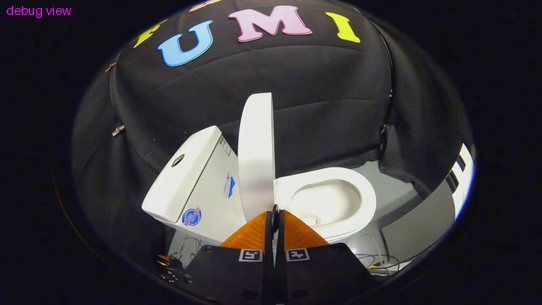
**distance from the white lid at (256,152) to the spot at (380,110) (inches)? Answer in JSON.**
{"answer_in": 39.7}

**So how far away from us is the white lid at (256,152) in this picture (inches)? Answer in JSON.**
{"answer_in": 5.2}

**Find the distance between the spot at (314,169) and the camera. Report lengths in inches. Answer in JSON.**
{"answer_in": 38.6}

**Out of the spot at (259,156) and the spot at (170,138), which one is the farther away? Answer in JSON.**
{"answer": "spot at (170,138)"}

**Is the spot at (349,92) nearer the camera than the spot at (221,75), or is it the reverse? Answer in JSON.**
{"answer": "spot at (221,75)"}

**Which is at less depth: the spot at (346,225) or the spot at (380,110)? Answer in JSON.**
{"answer": "spot at (346,225)"}

